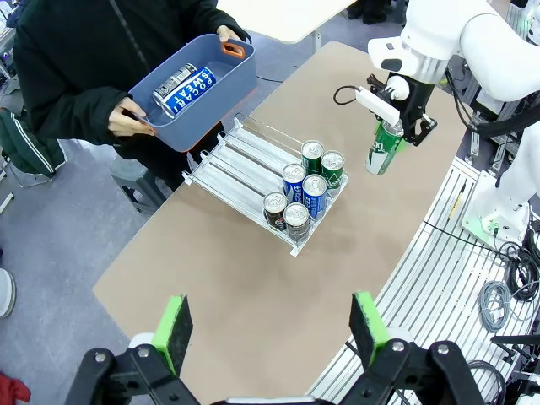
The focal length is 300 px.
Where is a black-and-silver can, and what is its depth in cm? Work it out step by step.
Position in the image: (297, 215)
Edges: (286, 224), (308, 219)
Size in pixels = √((308 - 286)² + (224 - 219)²) = 23 px
Real size ≈ 4.7 cm
Distance = focal length · real size / size in pixels = 300 · 4.7 / 23 = 61.3 cm
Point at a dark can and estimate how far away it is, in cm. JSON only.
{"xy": [274, 202], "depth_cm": 64.1}
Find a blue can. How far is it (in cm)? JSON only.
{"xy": [197, 84], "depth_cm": 63.1}
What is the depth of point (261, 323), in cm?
65.6
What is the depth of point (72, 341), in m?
1.498
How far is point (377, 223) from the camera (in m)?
0.723
